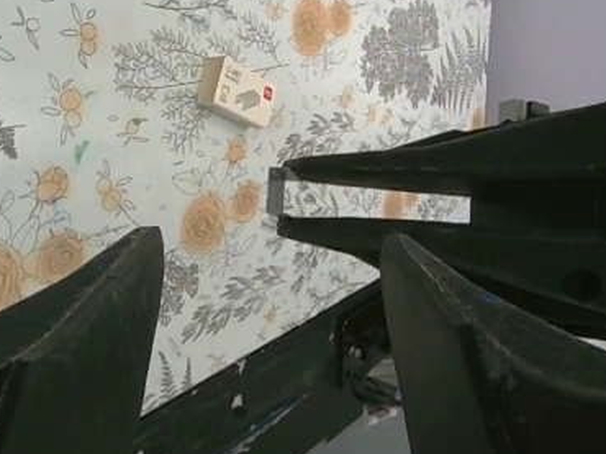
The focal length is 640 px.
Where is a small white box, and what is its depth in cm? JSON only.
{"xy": [233, 90], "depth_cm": 40.1}
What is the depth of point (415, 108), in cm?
63.8
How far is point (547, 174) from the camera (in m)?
0.169
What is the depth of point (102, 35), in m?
0.338
